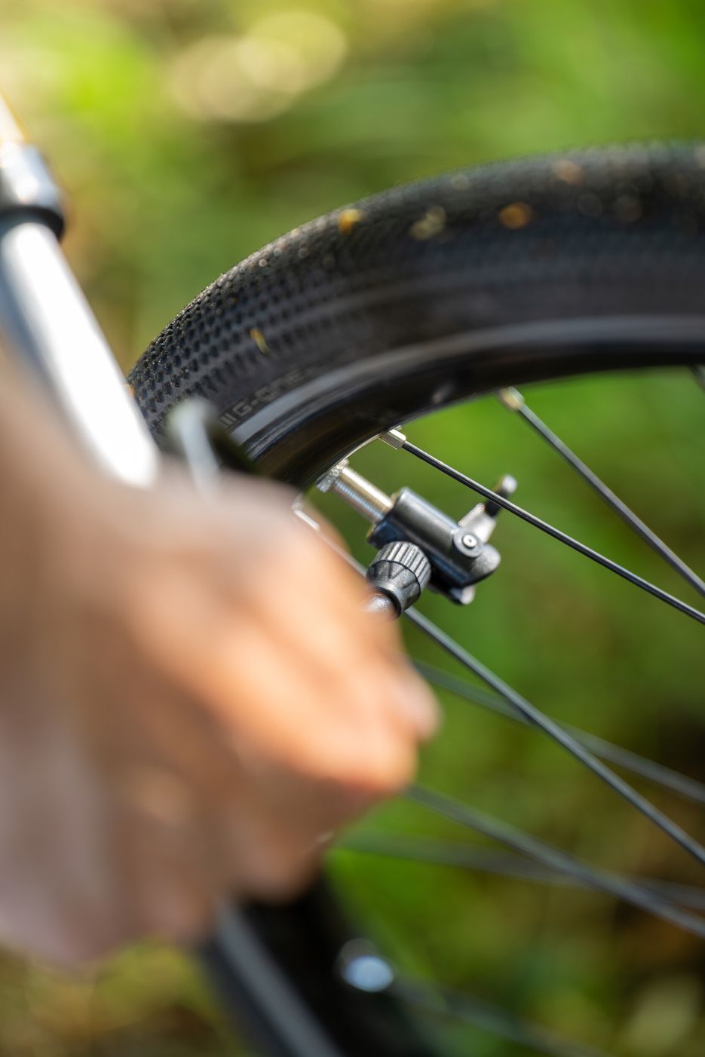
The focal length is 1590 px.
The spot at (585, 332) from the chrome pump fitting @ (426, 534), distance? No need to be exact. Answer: About 10 cm apart.
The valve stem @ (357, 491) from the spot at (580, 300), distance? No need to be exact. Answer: About 12 cm apart.
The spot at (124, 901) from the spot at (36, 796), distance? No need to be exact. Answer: About 3 cm apart.
